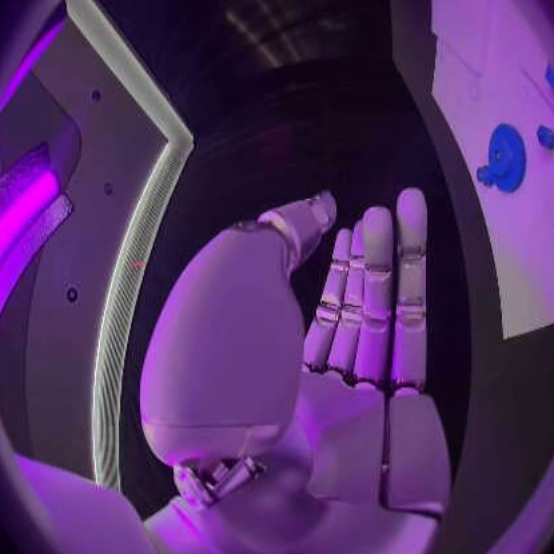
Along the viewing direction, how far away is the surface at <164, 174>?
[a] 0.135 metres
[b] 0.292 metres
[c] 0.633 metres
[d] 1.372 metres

d

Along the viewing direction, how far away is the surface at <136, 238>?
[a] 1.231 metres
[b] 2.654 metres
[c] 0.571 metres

a

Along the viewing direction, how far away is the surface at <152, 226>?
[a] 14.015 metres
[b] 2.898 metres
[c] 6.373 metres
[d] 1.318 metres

d

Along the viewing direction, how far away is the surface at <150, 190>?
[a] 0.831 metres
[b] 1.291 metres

b

